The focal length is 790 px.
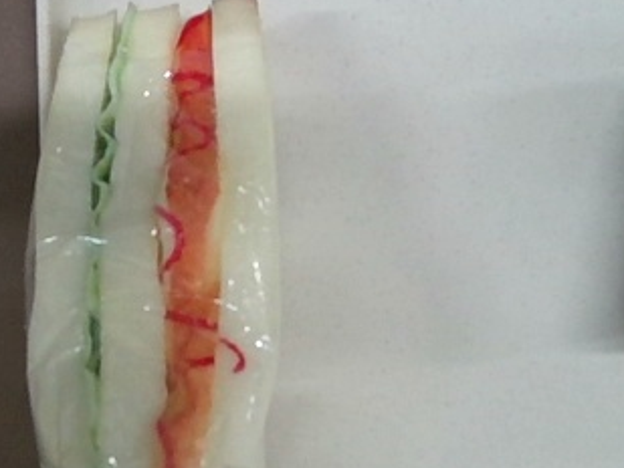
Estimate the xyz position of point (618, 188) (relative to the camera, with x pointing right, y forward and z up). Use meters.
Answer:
(0.089, 0.235, 0.013)

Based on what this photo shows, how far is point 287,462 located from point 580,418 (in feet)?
0.30

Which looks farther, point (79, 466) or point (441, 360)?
point (441, 360)

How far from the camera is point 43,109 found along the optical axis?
0.21 meters

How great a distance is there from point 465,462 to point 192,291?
150 mm

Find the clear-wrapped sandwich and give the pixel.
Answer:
(156, 339)

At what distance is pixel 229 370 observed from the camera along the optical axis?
0.13m

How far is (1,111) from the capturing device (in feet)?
0.69

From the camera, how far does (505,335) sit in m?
0.24

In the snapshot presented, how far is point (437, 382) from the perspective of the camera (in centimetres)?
24.3

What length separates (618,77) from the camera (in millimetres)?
227

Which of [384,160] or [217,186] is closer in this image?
[217,186]

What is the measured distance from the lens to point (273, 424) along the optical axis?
23.9 cm

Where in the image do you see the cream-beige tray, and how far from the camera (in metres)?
(509, 17), 0.220 metres

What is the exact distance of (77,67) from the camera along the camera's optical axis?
14.9 cm

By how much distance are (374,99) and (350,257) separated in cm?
4.6

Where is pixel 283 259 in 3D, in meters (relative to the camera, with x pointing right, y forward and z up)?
(-0.009, 0.228, -0.007)

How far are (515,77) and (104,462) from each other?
6.17 inches
